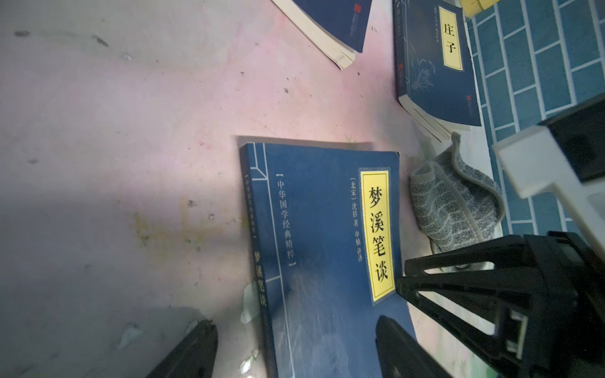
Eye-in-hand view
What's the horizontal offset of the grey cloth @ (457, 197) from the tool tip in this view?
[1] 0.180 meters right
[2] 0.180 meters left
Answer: [1]
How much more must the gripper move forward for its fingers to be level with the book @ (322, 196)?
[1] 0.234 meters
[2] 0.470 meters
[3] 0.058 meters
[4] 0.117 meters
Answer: [3]
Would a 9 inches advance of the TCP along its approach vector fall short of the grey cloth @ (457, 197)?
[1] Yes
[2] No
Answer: [2]
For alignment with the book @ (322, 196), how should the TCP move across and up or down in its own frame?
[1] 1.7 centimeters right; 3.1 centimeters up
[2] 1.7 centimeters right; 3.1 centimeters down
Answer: [1]
